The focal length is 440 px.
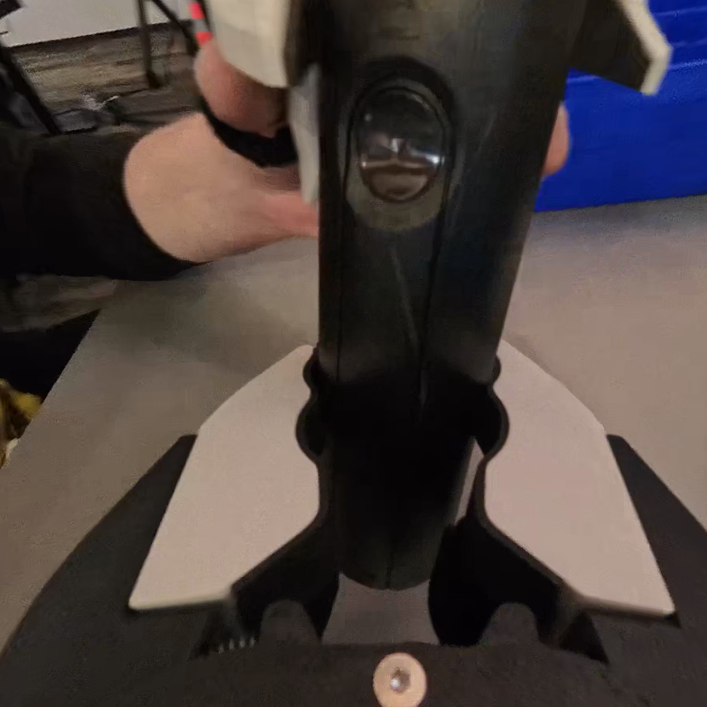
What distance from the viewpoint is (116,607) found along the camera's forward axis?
0.062 meters

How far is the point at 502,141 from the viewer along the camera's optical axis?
0.232ft

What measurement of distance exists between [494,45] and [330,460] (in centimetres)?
9.3

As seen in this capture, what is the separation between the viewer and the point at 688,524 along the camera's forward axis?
0.215 feet

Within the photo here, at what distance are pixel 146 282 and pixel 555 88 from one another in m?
0.391

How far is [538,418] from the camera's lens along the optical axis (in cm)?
9.1

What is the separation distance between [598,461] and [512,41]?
0.237 ft

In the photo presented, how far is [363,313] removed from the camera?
9.0 centimetres

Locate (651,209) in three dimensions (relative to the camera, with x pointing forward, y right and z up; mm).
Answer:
(340, 245, 117)

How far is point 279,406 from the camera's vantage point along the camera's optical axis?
0.100 metres

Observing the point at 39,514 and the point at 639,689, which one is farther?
the point at 39,514

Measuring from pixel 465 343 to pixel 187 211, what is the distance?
228 mm

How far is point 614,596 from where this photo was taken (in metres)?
0.057

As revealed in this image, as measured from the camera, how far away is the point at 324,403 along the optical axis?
110 millimetres

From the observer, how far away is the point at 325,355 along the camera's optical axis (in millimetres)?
103

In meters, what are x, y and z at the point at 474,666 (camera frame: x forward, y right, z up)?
(0.047, 0.014, -0.036)

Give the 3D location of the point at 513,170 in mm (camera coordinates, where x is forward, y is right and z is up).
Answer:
(74, 28, 31)

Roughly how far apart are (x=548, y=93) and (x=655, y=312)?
26.1 centimetres

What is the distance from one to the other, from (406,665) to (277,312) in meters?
0.307
